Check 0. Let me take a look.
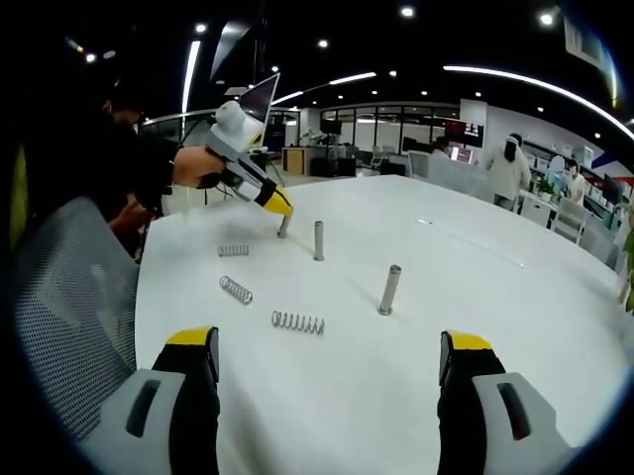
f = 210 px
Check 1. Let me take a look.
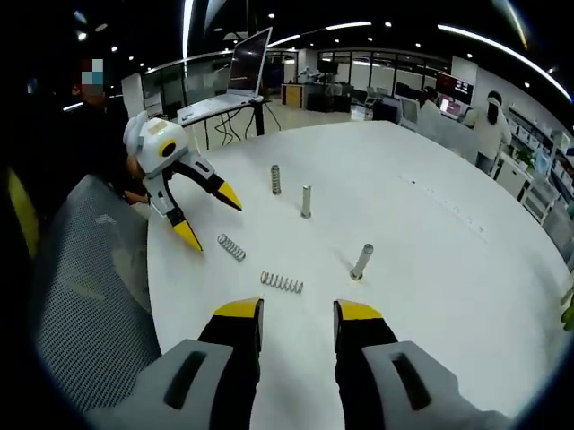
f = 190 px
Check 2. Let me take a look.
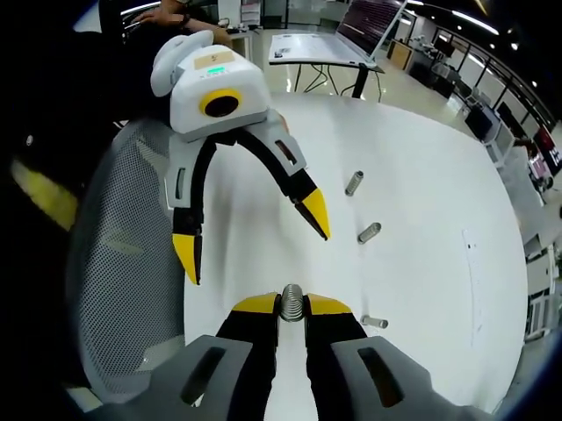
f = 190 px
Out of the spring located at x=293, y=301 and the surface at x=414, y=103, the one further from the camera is the surface at x=414, y=103.
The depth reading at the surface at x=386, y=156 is 36 centimetres.
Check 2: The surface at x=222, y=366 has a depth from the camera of 4 centimetres.
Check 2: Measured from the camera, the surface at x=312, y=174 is 33 centimetres away.
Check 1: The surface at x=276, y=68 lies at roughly 444 centimetres from the camera.
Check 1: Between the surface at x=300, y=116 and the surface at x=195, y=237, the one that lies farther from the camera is the surface at x=300, y=116.
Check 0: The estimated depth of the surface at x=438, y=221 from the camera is 48 centimetres.
